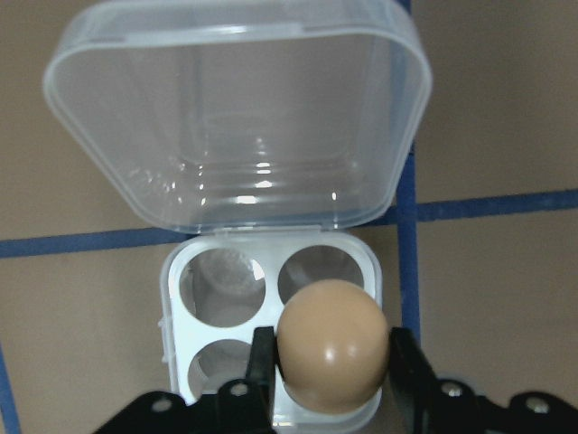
From where the picture was taken, point (x=186, y=382) is about 21.8 cm away.
Seen from the camera, the brown egg located at (x=332, y=344) lies at a depth of 13.8 cm.
The distance between the lens and point (x=229, y=325) is 21.8 cm.
The estimated depth of point (x=470, y=212) from the camera is 23.6 cm.
The scene depth at point (x=77, y=388) is 26.4 cm.
